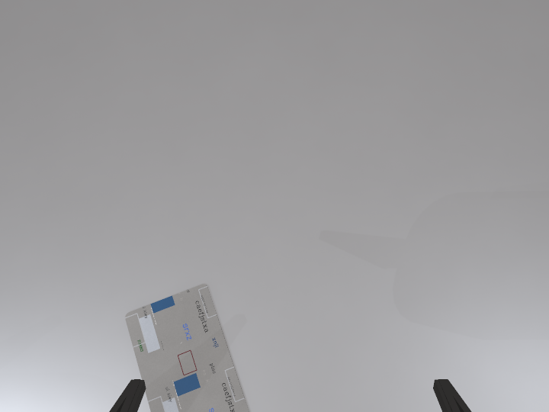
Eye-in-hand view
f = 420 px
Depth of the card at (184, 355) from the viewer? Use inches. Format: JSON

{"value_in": 10.1}

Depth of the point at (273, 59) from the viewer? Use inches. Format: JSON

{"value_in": 12.3}

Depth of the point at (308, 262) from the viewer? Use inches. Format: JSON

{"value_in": 10.6}

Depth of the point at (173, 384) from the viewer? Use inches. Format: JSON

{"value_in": 9.9}

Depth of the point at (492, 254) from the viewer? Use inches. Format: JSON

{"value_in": 10.6}

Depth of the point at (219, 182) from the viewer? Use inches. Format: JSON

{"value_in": 11.3}

